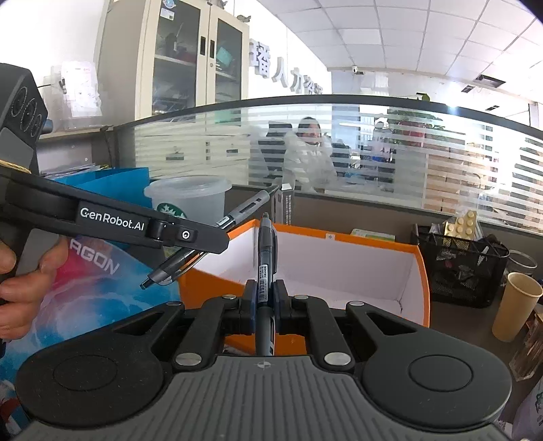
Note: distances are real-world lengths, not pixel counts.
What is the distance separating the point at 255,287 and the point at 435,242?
0.41 metres

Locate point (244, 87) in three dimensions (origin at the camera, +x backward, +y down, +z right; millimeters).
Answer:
(-1439, -877, -109)

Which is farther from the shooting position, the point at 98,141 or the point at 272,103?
the point at 98,141

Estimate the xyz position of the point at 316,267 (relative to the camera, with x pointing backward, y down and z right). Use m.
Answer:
(-0.421, 0.071, 0.093)

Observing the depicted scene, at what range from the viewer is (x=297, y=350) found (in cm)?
23.6

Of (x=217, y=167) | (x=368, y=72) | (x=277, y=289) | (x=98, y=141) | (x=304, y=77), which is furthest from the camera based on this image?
(x=368, y=72)

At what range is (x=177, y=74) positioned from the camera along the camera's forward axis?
3.175ft

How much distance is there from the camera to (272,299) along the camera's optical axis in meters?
0.12

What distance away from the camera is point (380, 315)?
7.6cm

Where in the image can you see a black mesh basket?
[458,268]

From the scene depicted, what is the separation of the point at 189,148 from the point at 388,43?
12.050 ft

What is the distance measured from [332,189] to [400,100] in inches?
9.57

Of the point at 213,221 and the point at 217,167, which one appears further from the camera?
the point at 217,167

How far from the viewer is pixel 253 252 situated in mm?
473

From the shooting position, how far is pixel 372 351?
0.198 feet

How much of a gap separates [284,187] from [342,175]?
0.418ft

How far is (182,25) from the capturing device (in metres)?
0.88

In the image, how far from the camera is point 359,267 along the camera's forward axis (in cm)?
38.4
